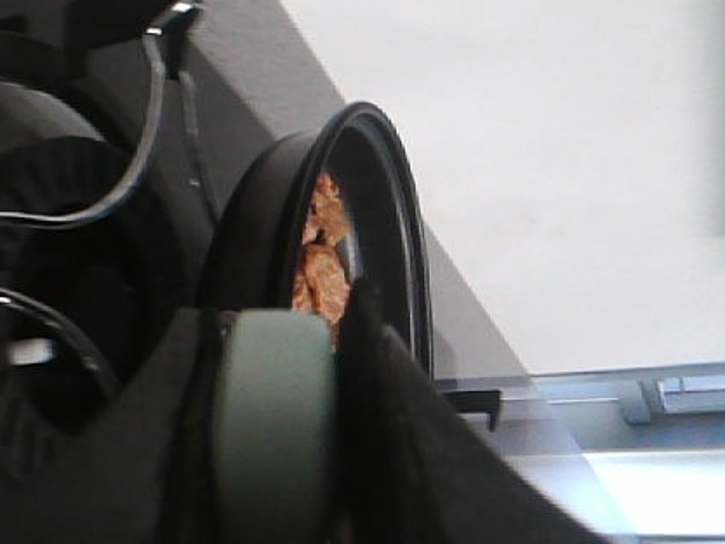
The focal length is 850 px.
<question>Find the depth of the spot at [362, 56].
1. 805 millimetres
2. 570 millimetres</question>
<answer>2. 570 millimetres</answer>
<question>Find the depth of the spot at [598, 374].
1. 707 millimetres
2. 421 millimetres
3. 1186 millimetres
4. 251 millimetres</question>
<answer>3. 1186 millimetres</answer>
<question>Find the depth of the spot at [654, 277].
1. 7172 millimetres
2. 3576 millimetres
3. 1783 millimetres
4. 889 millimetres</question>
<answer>4. 889 millimetres</answer>
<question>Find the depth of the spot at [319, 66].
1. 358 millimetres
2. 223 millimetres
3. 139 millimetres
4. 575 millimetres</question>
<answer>4. 575 millimetres</answer>
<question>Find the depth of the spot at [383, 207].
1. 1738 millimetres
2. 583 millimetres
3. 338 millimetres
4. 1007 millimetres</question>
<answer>3. 338 millimetres</answer>
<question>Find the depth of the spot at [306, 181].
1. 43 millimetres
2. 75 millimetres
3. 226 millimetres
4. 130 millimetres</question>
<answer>3. 226 millimetres</answer>
